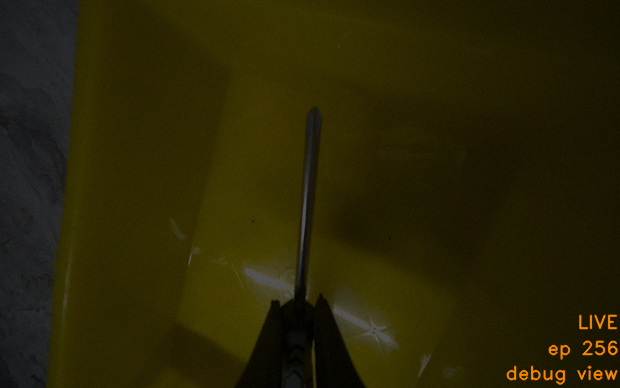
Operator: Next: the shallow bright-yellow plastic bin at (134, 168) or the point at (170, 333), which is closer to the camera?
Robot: the shallow bright-yellow plastic bin at (134, 168)
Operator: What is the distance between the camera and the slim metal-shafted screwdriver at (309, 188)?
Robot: 8.3 centimeters
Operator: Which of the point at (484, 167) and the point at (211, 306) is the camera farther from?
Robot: the point at (211, 306)
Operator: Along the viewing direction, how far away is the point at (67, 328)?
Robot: 9.7 centimeters
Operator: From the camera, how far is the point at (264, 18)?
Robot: 8.0 centimeters
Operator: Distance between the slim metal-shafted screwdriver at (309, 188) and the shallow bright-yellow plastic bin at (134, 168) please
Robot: 8.1 centimeters
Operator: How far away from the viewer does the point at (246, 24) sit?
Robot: 8.7 centimeters
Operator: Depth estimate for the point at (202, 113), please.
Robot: 12.5 centimeters
